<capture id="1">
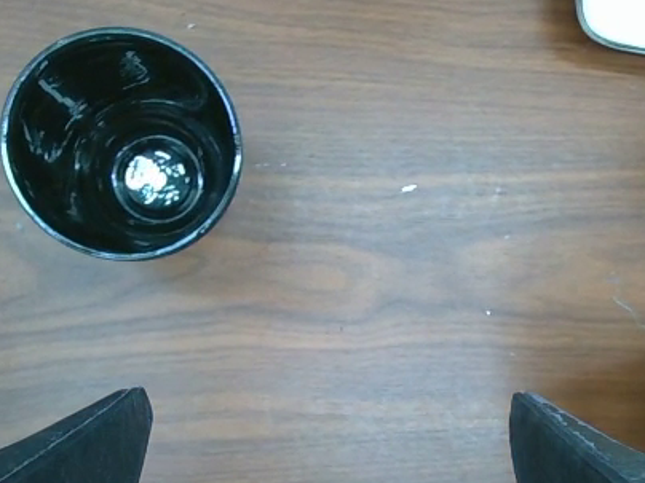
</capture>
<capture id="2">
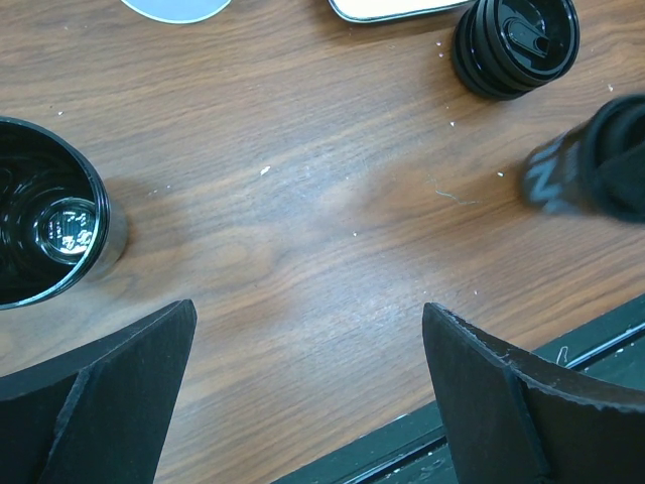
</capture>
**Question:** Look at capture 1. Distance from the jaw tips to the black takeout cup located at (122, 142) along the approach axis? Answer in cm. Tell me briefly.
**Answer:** That'd be 19 cm.

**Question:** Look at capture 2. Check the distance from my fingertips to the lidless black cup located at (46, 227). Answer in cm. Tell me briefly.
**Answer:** The fingertips are 21 cm from the lidless black cup located at (46, 227).

